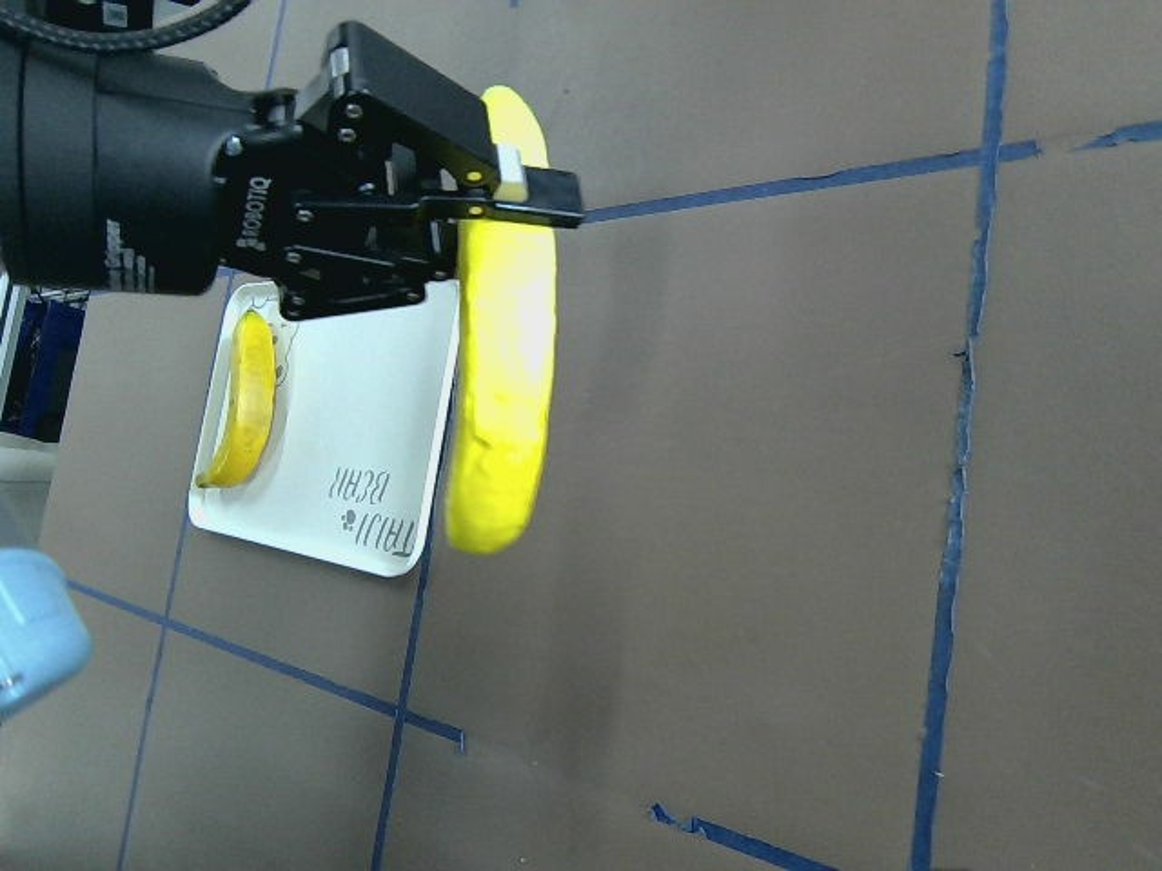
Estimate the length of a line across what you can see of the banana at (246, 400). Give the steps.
Actual span ≈ 17.2 cm
Edge pixels: (225, 487), (266, 324)
Span in the image = √((266 − 225)² + (487 − 324)²) = 168 px
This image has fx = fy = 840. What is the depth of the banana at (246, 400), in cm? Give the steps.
Depth = focal length × actual span / span in the image = 840 × 17.2 / 168 = 86.0 cm
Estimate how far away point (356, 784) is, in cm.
68.7
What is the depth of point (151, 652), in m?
0.93
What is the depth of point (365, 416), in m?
0.76
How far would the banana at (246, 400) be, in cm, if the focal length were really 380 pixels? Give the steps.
Depth = focal length × actual span / span in the image = 380 × 17.2 / 168 = 38.9 cm
